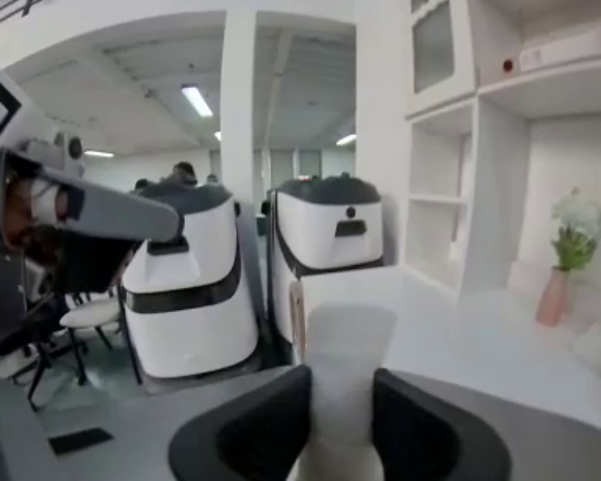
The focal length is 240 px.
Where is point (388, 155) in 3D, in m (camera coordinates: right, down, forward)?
(0.495, -0.495, 1.254)

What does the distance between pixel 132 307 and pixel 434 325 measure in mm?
1149

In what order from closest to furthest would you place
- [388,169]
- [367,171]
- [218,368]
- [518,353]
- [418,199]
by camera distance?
[518,353] < [418,199] < [218,368] < [388,169] < [367,171]

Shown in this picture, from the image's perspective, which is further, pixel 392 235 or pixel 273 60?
pixel 273 60

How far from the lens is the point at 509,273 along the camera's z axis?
54.3 cm

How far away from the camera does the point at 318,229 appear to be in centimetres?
105.9

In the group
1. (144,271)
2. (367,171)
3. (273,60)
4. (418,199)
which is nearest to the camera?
(418,199)

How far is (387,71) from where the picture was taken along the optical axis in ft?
3.807

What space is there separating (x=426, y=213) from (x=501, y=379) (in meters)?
0.608

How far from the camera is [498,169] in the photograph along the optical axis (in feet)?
1.492

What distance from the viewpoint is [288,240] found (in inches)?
45.28

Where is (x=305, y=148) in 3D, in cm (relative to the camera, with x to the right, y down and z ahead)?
(8.0, -194.0, 483.0)

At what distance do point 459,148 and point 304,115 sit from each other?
4492 millimetres

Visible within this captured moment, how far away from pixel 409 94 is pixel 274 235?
2.959 ft

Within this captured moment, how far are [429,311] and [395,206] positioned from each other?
853mm

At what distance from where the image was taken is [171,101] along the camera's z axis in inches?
128.05

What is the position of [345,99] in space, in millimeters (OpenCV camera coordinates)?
(699, -2458, 3729)

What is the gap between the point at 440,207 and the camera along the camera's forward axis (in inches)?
29.86

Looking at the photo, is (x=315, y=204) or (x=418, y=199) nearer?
(x=418, y=199)

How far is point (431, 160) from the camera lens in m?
0.709

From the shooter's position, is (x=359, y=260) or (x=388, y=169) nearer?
(x=359, y=260)

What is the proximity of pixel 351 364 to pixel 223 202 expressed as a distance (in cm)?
103.4

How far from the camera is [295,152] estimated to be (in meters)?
4.997
